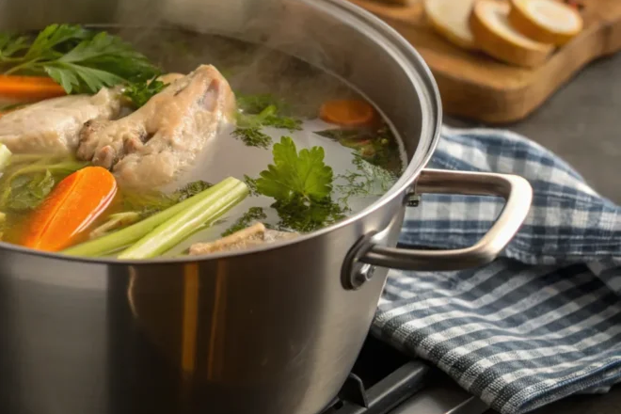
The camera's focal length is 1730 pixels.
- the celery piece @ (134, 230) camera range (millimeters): 720
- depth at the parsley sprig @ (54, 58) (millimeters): 819
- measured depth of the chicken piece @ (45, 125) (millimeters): 772
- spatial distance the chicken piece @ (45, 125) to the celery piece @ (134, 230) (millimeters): 79
